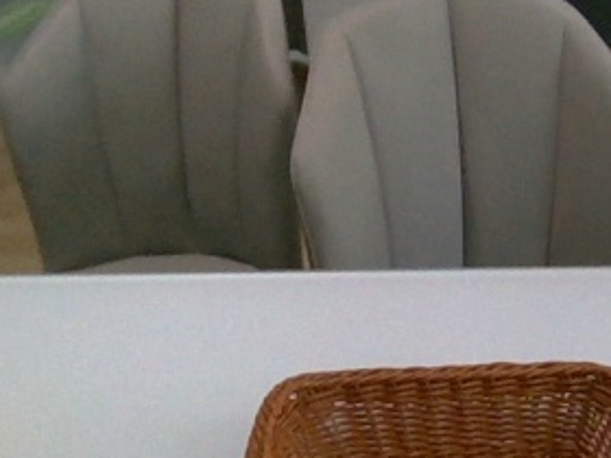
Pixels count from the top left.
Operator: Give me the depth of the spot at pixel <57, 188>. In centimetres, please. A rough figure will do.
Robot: Its depth is about 146 cm.
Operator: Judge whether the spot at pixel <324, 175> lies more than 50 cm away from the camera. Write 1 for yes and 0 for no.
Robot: 1
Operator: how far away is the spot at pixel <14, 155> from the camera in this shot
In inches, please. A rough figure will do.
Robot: It's roughly 56 in from the lens.
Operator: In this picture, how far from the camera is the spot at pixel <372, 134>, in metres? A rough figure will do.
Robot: 1.13 m, roughly.
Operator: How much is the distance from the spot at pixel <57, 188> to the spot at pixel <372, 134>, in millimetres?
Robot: They're about 579 mm apart.
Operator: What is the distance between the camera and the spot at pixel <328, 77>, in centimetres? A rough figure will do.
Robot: Its depth is about 110 cm.
